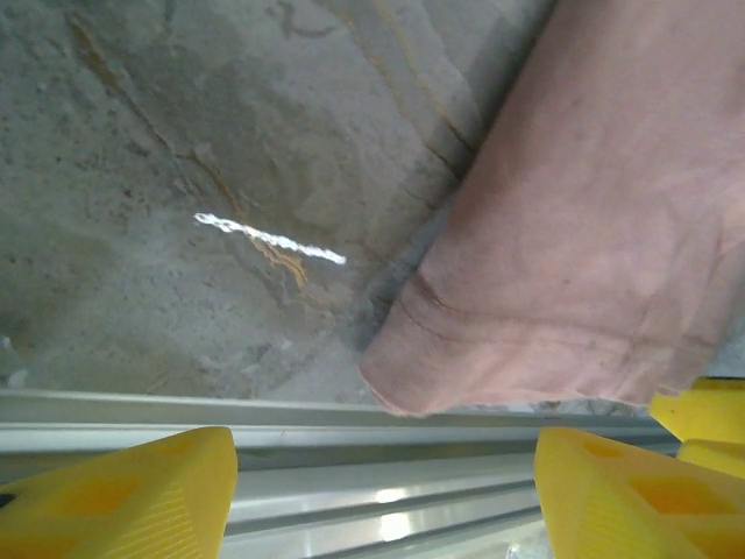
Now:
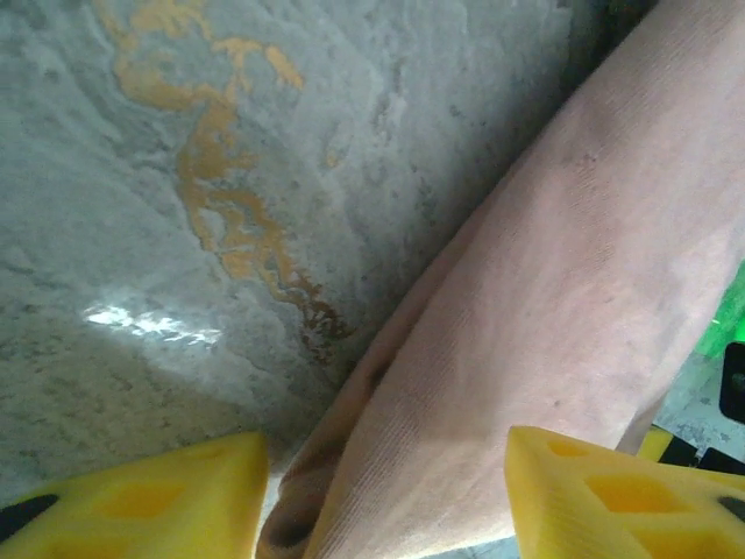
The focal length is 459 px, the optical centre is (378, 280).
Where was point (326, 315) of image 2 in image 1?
moved
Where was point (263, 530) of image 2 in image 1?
moved
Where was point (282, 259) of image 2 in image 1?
moved
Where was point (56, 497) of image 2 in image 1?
on the gripper
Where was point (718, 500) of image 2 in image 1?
on the gripper
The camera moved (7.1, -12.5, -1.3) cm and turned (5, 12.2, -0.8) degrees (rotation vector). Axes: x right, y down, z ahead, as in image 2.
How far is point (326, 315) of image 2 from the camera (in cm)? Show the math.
Same point in image 1: it moved, so can't triangulate
Estimated depth ~ 8.2 cm
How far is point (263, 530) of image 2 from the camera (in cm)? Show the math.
Same point in image 1: it moved, so can't triangulate
Estimated depth ~ 8.3 cm
